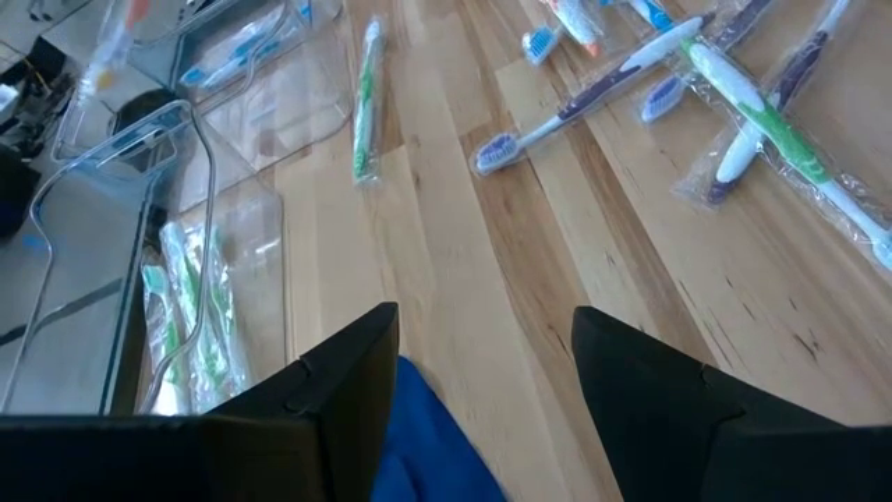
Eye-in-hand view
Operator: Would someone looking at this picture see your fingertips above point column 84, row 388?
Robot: yes
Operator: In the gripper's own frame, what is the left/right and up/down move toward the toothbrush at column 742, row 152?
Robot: right by 15.1 cm / up by 2.4 cm
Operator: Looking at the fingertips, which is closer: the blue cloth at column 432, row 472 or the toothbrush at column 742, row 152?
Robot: blue cloth
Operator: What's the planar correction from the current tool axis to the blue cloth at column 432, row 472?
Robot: left by 1.9 cm / down by 13.8 cm
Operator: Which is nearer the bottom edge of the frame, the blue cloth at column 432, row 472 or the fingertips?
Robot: the blue cloth at column 432, row 472
